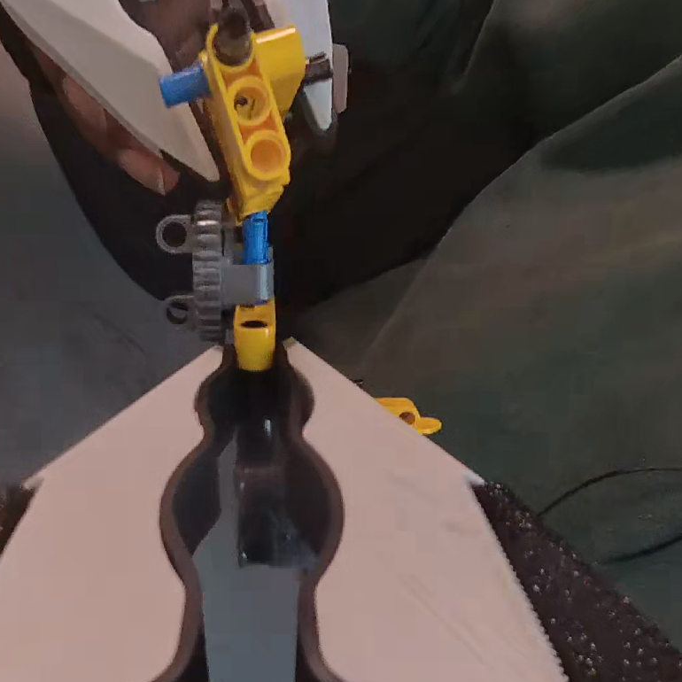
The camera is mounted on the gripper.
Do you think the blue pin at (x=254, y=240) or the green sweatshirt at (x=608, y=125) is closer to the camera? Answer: the blue pin
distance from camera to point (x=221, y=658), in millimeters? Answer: 218 millimeters
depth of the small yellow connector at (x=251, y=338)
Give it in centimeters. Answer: 12.7 centimeters
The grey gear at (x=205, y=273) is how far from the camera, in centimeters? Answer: 13.2 centimeters
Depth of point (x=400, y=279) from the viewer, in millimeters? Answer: 364 millimeters
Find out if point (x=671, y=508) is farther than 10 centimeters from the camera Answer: yes
